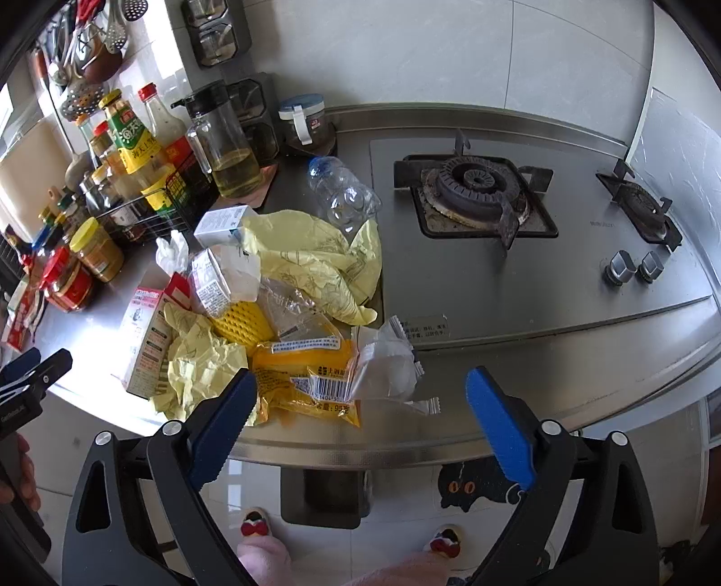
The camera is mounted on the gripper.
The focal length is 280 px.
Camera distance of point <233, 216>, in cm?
I'd estimate 31.0 cm.

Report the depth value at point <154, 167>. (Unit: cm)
It's roughly 28.6 cm from the lens.

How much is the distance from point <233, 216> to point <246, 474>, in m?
I get 1.007 m.

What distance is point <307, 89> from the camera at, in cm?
About 43.9 cm.

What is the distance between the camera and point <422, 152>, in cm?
Approximately 41.3 cm.

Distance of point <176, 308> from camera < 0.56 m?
yep

